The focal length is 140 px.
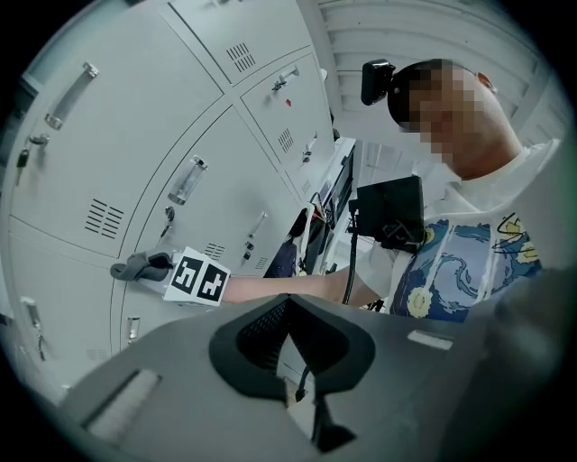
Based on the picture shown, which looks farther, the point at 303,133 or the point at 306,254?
the point at 306,254

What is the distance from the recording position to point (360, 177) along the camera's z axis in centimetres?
457.2

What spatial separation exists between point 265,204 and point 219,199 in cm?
18.8

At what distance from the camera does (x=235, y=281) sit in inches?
10.97

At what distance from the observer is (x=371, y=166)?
3.977m

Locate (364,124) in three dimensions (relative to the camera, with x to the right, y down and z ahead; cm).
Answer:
(89.6, -123.2, 127.2)

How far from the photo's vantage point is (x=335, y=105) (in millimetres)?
1262

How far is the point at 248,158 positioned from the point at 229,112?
0.132m

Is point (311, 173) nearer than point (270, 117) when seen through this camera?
No

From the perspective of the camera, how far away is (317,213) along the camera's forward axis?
4.816ft

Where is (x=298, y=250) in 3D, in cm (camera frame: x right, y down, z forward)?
(8.4, 19.9, 120.3)

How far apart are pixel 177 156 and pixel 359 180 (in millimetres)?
5343

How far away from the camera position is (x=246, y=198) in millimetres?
413

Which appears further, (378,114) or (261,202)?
(378,114)

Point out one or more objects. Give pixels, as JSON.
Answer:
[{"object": "cloth", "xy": [140, 265]}]

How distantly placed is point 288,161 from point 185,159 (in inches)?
14.30

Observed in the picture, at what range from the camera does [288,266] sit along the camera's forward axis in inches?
41.11

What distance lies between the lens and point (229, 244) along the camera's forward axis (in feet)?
1.400
